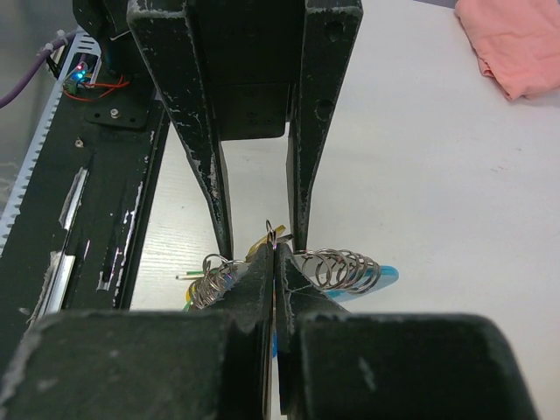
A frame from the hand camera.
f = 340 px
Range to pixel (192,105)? Around 13.8 cm
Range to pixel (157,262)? Around 35.3 cm
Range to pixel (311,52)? Around 12.8 cm
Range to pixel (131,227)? Around 36.0 cm
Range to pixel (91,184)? Around 36.9 cm
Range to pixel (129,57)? Around 39.0 cm
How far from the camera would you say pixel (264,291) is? Around 9.2 cm
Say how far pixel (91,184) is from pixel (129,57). Around 15.3 cm
